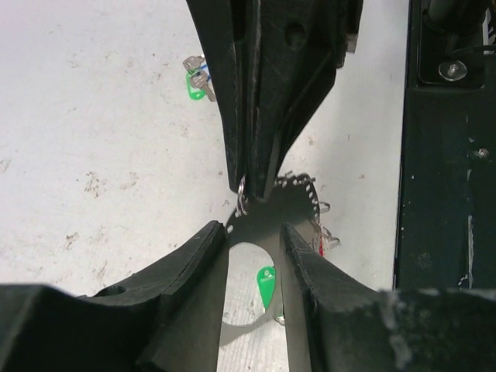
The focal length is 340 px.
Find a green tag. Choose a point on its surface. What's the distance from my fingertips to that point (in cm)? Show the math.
Where the fingertips would meet: pixel (250, 228), depth ~ 14.9 cm
Green tag: pixel (265, 277), depth ~ 33.2 cm
Ahead = object depth - fingertip depth = 33.2 - 14.9 = 18.3 cm
Right of the fingertips ~ 0.8 cm
Down from the fingertips ~ 6.9 cm
Straight-line distance = sqrt(ahead**2 + right**2 + down**2) = sqrt(18.3**2 + 0.8**2 + 6.9**2) = 19.6 cm
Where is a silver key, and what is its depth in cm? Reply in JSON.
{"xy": [199, 77], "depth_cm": 43.9}
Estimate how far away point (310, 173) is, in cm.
36.8
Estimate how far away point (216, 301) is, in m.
0.128
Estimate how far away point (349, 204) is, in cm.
34.8
